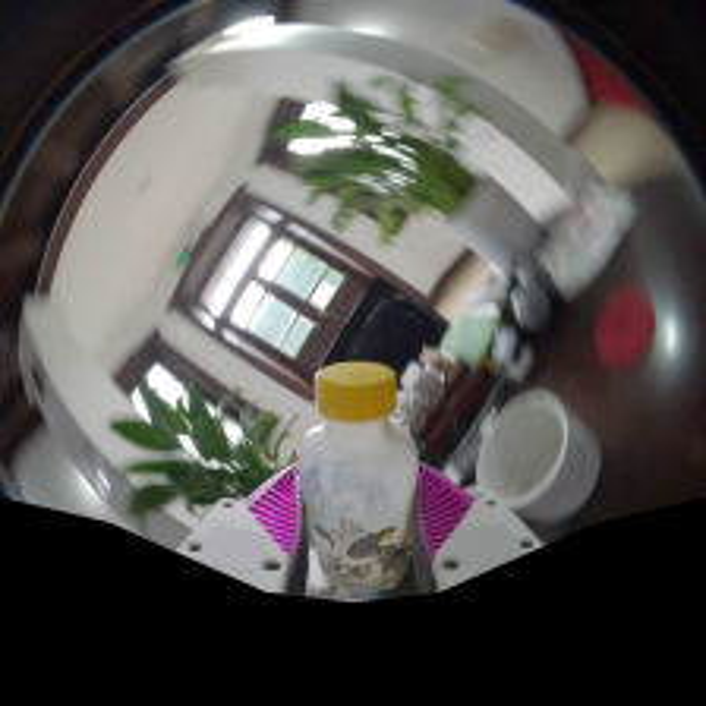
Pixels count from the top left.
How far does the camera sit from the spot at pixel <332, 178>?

0.463 m

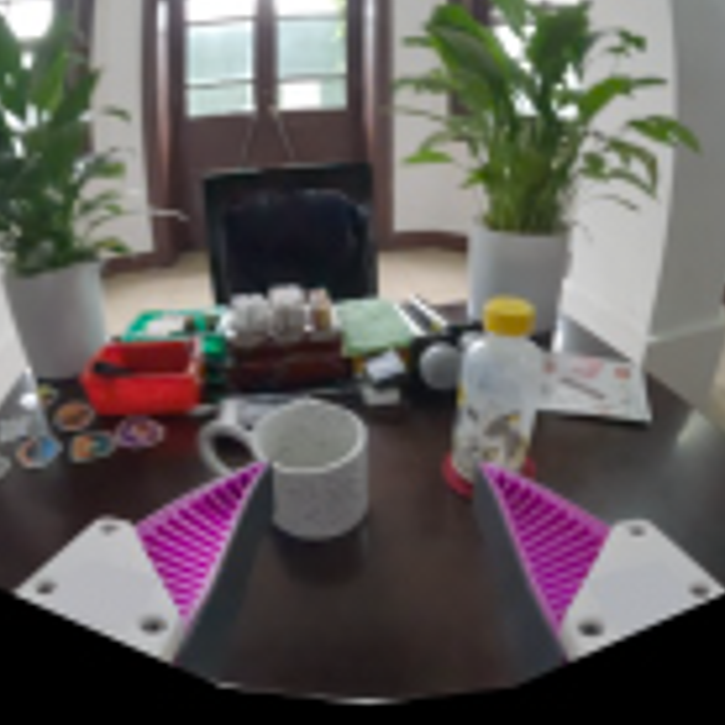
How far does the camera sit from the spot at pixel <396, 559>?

0.340 m

